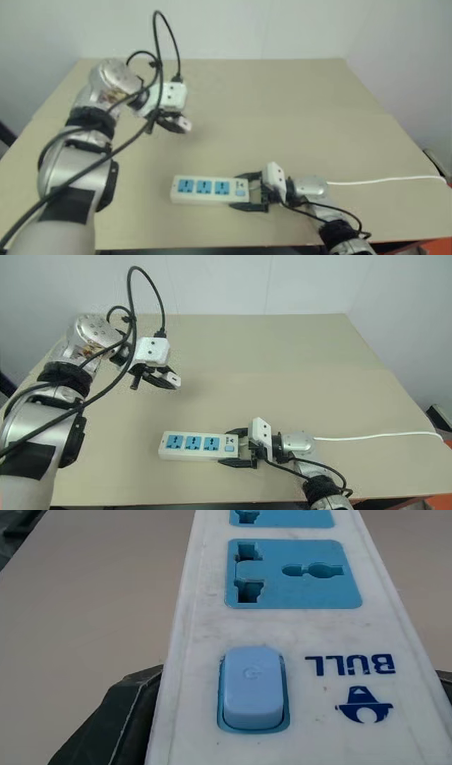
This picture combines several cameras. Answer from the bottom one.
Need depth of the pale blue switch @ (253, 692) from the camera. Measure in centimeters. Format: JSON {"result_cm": 6.8}
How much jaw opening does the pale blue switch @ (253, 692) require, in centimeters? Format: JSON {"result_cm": 1.1}
